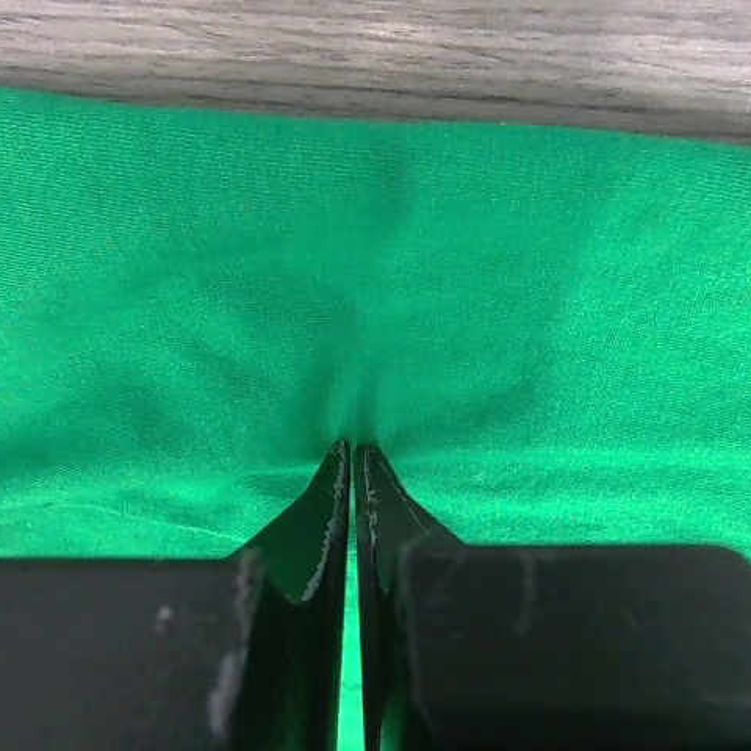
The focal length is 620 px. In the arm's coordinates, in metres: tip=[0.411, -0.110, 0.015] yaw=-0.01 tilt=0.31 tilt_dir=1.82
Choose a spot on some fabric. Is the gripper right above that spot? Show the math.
Fabric: pixel (596, 337)
Where the gripper would land: (357, 451)
Gap right in the picture: about 0.050 m
Gap up in the picture: about 0.035 m
Picture right, in the arm's axes = (cos(yaw), sin(yaw)) = (cos(-0.01), sin(-0.01)) = (1.000, -0.010)
Picture up, in the arm's axes = (-sin(yaw), cos(yaw)) = (0.010, 1.000)
Move = gap right * picture right + gap up * picture up = 0.050 * (1.000, -0.010) + 0.035 * (0.010, 1.000) = (0.050, 0.035) m
Target = tip + move = (0.411, -0.110) + (0.050, 0.035) = (0.461, -0.075) m
Distance to move = sqrt(0.050^2 + 0.035^2) = 0.061 m
Lined up (within 0.02 m)? 0.061 >= 0.02, so no
